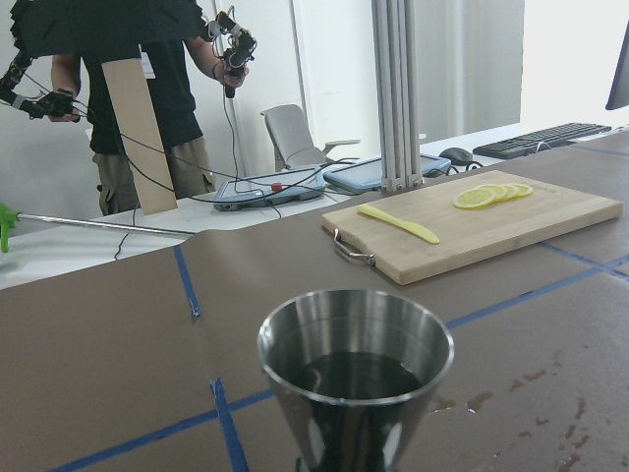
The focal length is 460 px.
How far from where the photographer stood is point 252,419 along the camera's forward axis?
1.118ft

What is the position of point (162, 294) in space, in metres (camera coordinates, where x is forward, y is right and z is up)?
(0.555, -0.185, -0.068)

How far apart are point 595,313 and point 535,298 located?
5.1 cm

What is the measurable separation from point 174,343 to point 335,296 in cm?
29.0

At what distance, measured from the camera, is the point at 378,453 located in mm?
167

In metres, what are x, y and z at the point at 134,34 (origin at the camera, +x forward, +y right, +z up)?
(1.120, -0.443, 0.500)

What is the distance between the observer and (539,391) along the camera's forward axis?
0.33 metres

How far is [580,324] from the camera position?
39.3 cm

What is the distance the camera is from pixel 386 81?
0.72 meters

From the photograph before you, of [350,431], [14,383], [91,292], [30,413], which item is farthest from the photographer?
[91,292]

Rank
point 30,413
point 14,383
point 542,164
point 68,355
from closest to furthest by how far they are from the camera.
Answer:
point 30,413 → point 14,383 → point 68,355 → point 542,164

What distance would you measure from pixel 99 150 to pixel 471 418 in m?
1.53

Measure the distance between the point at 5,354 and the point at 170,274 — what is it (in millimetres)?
199

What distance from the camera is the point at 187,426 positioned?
34.3 cm

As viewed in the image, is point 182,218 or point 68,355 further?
point 182,218

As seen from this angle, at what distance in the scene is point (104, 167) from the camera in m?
1.55

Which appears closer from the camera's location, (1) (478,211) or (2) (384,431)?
(2) (384,431)

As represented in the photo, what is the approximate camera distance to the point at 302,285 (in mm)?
529

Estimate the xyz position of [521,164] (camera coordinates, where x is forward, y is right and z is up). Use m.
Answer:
(0.855, 0.387, 0.138)

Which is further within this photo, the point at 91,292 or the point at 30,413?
the point at 91,292

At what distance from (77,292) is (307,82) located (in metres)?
2.27

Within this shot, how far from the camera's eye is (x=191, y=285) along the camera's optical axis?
568 millimetres

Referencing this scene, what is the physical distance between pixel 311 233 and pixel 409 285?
0.22m
